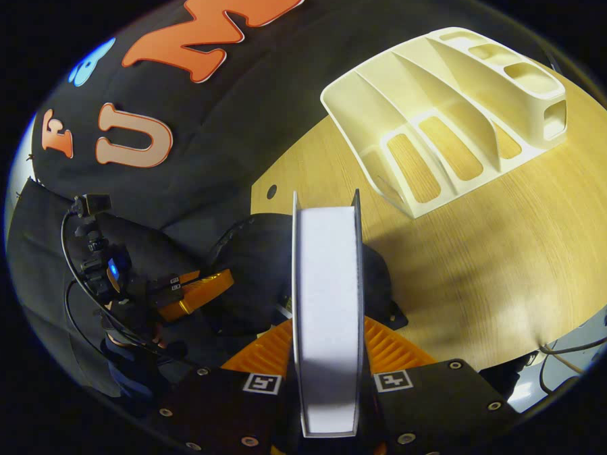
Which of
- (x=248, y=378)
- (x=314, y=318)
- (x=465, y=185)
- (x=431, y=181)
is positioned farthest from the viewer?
(x=431, y=181)

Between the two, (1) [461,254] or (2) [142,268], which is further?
(2) [142,268]

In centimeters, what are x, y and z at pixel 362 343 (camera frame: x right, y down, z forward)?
(2.9, 6.8, 9.4)

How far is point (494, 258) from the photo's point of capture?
0.200m

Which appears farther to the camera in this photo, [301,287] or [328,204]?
[328,204]

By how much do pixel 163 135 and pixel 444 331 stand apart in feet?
2.685

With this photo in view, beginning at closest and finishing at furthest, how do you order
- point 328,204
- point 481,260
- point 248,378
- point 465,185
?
point 248,378
point 481,260
point 465,185
point 328,204

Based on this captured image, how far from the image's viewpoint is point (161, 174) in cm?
63.2

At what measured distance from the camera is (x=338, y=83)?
0.916 feet

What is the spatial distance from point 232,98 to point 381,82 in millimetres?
373

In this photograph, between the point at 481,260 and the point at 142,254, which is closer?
the point at 481,260

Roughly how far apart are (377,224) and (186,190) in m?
0.733

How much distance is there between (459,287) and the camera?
0.757ft

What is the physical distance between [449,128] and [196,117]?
0.602 meters

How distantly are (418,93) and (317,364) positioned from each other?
460 mm

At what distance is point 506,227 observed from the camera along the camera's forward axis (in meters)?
0.193

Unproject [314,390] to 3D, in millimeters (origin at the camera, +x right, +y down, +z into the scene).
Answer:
(4, 101, 87)

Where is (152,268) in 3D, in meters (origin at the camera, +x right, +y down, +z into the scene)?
(-0.532, 0.157, 0.615)

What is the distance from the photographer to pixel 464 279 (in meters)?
0.228

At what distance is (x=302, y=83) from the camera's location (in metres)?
0.447

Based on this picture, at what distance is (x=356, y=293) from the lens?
0.106 m

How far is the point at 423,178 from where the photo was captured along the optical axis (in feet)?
1.028

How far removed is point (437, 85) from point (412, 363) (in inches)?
18.07
